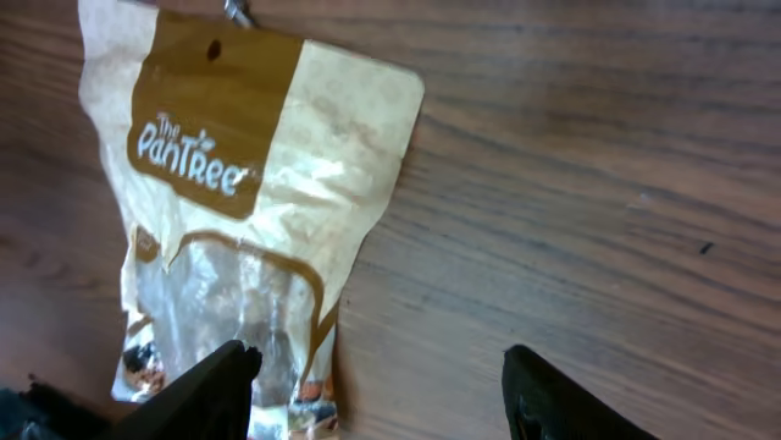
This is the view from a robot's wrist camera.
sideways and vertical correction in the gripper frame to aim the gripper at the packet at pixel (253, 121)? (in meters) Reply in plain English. To center the packet at pixel (253, 121) on the tool axis, the gripper moves 0.051 meters left and 0.042 meters up.
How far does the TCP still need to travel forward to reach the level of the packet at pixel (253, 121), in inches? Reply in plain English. The along-axis distance from the fingertips to the packet at pixel (253, 121) works out to 3.1 inches.
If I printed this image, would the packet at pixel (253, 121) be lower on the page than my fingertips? No.
